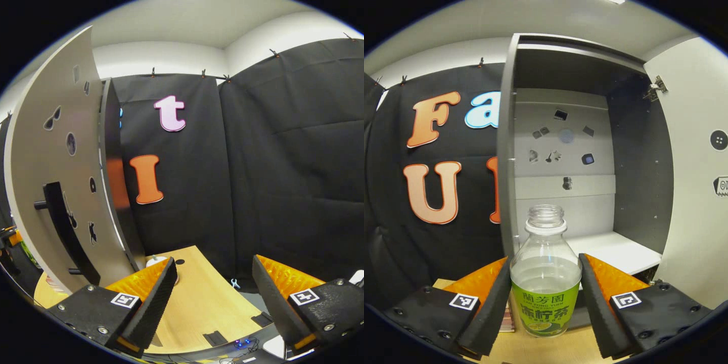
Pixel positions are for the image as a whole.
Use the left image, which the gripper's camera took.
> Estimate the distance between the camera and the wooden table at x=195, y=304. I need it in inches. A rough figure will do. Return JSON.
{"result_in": 7}
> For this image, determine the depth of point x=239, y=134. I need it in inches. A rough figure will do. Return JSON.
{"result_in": 15}
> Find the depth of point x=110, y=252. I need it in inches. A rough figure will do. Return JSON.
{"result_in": 6}
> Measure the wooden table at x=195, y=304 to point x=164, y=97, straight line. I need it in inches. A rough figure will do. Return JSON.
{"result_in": 20}
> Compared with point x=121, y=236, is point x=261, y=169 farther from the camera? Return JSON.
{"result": true}
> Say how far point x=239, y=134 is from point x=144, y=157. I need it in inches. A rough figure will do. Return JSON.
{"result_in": 10}
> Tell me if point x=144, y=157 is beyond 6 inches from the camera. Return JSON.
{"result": true}
